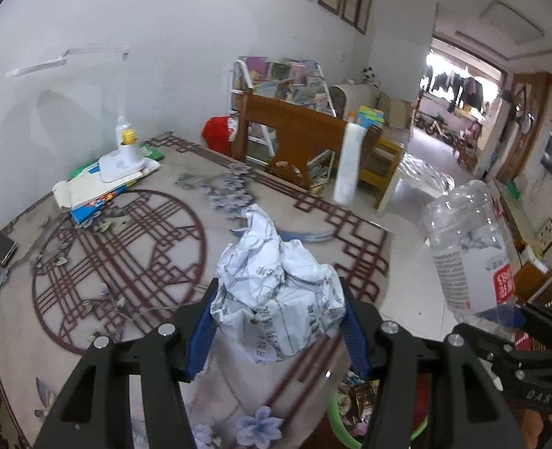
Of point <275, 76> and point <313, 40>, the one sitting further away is point <313, 40>.
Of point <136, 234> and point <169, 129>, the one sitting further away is point <169, 129>.
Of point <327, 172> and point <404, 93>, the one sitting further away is point <404, 93>.
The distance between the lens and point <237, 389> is 26 cm.
